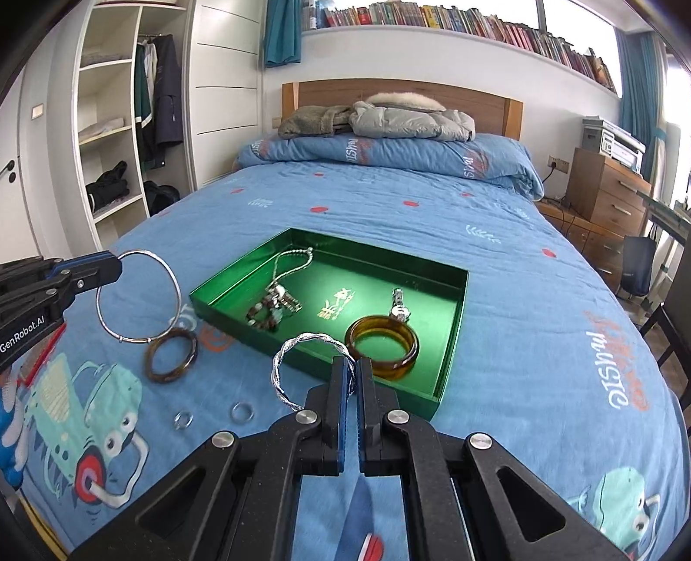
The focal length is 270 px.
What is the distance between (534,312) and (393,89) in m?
1.590

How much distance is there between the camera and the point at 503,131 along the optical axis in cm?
124.8

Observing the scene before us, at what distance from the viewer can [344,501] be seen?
144 millimetres

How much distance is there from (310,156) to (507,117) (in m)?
1.211

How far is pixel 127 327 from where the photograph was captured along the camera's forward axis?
11.21 inches

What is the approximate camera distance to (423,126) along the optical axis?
3.408 feet

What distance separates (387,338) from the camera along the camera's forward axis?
283mm

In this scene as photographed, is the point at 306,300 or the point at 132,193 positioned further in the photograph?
the point at 132,193

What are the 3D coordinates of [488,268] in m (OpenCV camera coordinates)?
(0.249, -0.023, 0.422)

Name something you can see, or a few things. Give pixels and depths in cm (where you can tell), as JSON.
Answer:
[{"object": "dark brown bangle", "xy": [171, 355]}, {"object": "green tray", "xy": [450, 345]}, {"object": "bed", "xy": [519, 301], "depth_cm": 34.3}]

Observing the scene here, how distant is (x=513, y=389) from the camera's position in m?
0.218

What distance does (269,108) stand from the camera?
1643mm

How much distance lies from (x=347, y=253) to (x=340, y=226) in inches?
5.56

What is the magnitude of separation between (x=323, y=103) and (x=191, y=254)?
5.042 ft

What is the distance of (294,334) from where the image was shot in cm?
28.5

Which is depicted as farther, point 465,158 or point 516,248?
point 465,158

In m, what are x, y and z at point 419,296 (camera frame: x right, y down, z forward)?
(0.098, 0.021, 0.347)

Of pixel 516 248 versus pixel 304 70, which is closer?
pixel 516 248
